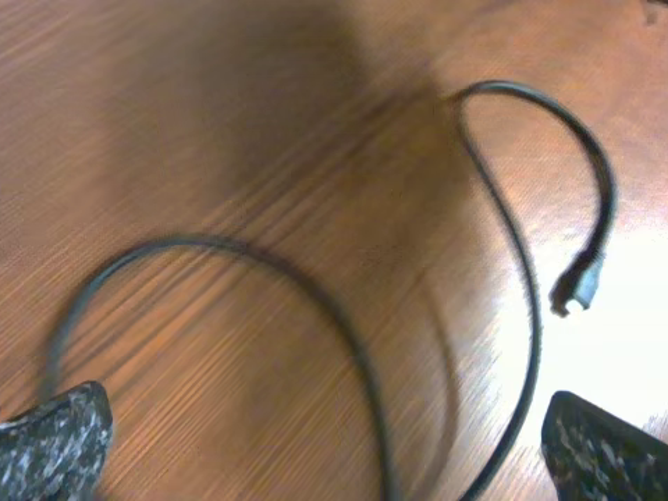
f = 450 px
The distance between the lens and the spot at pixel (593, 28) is 0.336 meters.
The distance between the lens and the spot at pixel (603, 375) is 0.243 meters.
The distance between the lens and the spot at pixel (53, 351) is 0.203 meters.
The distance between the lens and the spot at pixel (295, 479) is 0.202 meters.
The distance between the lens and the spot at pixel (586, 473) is 0.082 meters.
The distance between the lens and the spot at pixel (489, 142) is 0.283 meters.
